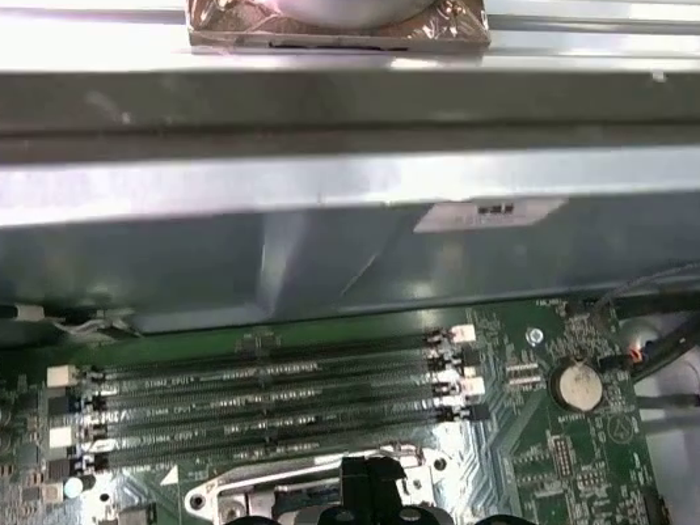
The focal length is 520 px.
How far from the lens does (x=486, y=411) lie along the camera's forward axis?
0.197 metres

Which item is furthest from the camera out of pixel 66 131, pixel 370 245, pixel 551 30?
pixel 551 30

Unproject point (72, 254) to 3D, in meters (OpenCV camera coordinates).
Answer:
(-0.061, -0.002, 0.113)

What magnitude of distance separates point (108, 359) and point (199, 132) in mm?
156

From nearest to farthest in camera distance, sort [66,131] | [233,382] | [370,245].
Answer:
[66,131] → [370,245] → [233,382]

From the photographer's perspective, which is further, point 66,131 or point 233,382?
point 233,382

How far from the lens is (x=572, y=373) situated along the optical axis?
221 millimetres

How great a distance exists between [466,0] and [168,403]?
254 mm

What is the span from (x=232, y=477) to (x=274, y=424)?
2.4 cm

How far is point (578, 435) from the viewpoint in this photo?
0.220 m

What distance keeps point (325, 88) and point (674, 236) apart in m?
0.144

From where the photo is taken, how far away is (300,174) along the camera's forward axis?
6.4 cm

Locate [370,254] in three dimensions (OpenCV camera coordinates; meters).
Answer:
(0.005, -0.002, 0.133)

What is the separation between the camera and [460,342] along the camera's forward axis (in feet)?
0.666

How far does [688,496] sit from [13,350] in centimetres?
29.5

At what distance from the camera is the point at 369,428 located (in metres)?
0.203

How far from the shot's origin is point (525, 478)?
211 millimetres

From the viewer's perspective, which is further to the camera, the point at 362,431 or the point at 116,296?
the point at 362,431

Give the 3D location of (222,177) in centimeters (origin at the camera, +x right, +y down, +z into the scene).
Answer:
(-1.5, -1.0, 6.2)

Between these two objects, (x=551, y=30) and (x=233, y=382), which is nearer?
(x=233, y=382)

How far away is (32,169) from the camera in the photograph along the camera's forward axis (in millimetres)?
58

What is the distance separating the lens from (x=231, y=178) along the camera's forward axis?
0.205 ft

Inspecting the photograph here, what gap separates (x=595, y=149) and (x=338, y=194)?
38 millimetres
